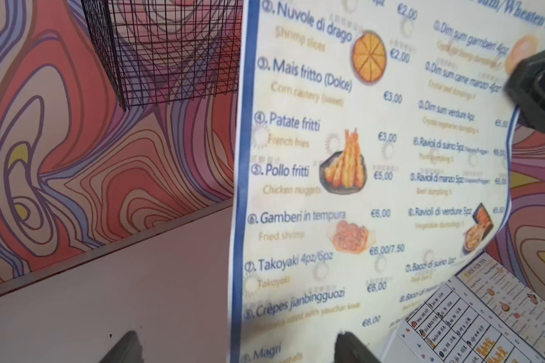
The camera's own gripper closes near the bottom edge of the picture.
gripper pushed 3.4 centimetres where it points... still short of the small DIM SUM INN menu @ column 385, row 45? Yes or no? Yes.
Left or right: where is the small DIM SUM INN menu @ column 385, row 45 relative to the jaws? Right.
need the TCP aimed at the small DIM SUM INN menu @ column 385, row 45, camera frame up or down? Up.
